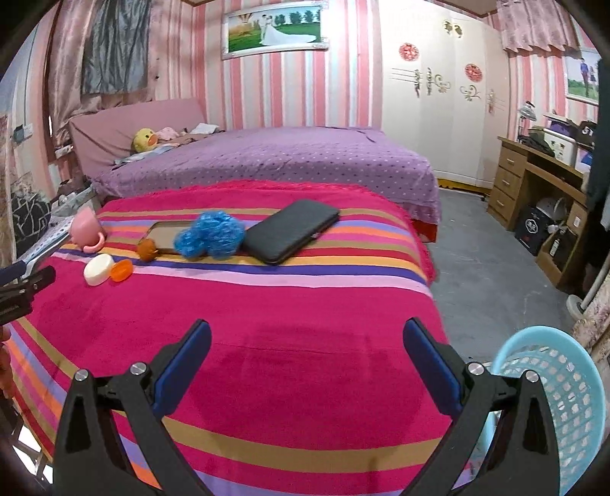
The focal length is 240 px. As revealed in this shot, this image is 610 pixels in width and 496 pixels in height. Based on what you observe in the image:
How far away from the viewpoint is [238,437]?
0.120 meters

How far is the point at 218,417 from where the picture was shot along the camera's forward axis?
0.131 metres

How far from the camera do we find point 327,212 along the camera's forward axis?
1.159 feet

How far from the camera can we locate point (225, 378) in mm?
158

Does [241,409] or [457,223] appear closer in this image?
[241,409]

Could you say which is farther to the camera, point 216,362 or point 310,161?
point 310,161

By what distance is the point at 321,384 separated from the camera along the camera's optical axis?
156mm

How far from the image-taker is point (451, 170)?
205.9cm

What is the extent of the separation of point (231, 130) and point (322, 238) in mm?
2840

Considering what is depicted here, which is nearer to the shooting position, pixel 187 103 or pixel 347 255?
pixel 347 255

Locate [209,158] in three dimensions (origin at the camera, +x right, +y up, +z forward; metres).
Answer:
(-0.476, 0.450, 1.026)

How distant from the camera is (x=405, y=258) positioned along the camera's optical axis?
0.287m

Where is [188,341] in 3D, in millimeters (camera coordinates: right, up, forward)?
(-51, -39, 86)

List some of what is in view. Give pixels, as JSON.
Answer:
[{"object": "lid", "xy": [98, 269]}, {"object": "light blue trash basket", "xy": [572, 400]}, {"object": "wooden desk", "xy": [541, 190]}]

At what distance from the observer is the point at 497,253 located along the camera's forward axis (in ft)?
3.804

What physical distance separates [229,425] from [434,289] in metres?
1.033

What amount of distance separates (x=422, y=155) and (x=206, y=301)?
244.8 centimetres

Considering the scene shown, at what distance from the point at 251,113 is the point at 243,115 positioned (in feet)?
0.366
